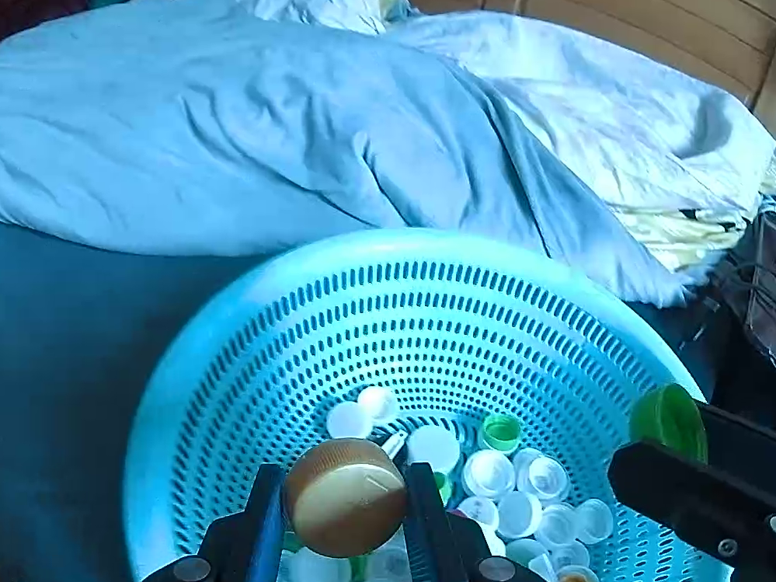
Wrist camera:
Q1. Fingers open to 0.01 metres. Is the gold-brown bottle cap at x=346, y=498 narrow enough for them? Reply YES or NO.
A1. NO

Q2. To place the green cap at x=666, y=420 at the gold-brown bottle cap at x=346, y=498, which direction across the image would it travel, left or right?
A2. left

